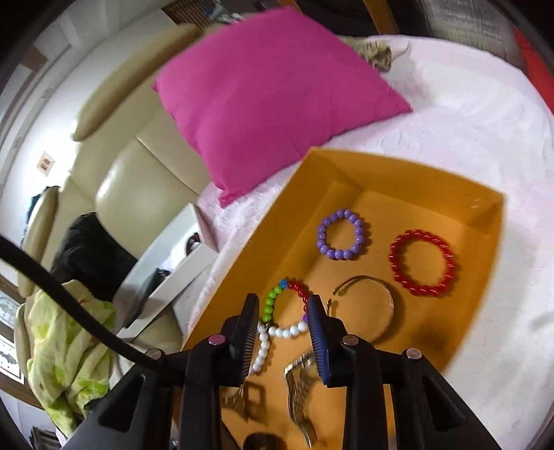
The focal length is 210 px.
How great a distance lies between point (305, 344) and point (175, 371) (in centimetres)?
14.6

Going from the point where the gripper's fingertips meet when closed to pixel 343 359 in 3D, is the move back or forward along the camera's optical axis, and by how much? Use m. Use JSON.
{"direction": "back", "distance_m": 0.061}

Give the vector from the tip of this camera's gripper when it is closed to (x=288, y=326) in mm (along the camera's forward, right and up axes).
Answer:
(72, 8, -47)

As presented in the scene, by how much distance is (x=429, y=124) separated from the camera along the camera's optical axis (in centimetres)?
22.9

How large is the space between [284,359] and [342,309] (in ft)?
0.25

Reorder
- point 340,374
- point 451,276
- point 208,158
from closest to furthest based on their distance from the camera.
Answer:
1. point 340,374
2. point 451,276
3. point 208,158

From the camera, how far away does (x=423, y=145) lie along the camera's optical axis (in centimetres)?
21.6

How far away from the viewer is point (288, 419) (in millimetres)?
156

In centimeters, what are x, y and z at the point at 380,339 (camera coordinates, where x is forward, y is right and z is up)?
(14.9, 8.3, -8.0)

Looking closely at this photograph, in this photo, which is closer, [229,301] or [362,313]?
[362,313]

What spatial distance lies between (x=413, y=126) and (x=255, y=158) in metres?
0.25

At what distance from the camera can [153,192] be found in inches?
15.42

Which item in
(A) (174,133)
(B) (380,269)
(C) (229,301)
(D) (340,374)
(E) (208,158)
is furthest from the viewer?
(A) (174,133)

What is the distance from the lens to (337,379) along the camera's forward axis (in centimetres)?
6.2

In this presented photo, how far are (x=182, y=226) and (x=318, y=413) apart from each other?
390 mm

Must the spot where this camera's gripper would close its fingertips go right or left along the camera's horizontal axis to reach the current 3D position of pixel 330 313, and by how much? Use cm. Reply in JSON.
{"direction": "right", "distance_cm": 4.5}

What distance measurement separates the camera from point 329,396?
0.15 meters

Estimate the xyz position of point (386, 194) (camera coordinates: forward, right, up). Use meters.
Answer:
(0.202, 0.113, 0.052)

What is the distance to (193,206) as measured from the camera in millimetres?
383

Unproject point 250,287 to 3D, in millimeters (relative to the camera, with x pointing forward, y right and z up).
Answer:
(228, -32, -49)

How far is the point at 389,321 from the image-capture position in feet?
0.49

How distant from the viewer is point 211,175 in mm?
337

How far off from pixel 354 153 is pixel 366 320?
0.15m

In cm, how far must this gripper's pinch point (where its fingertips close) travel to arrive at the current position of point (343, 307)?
7.8

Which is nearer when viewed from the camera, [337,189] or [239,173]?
[337,189]

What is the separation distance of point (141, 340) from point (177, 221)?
26.3cm
